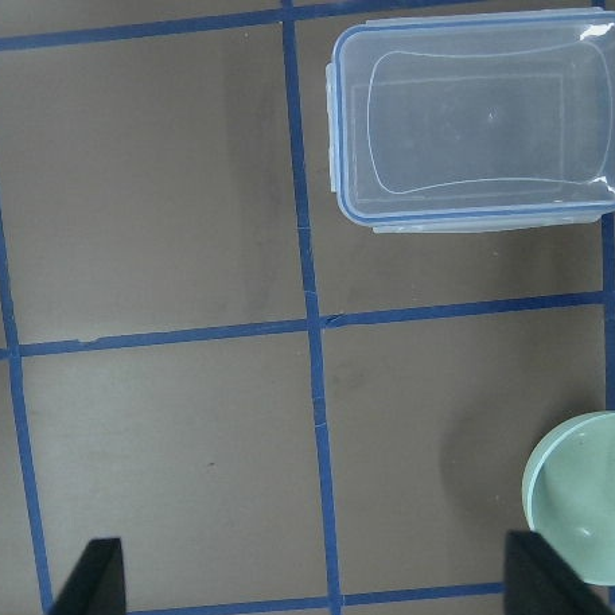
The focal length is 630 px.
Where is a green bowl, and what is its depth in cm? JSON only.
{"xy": [606, 485], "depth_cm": 51.2}
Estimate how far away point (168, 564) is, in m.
0.529
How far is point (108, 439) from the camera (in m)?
0.515
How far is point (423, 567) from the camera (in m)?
0.527
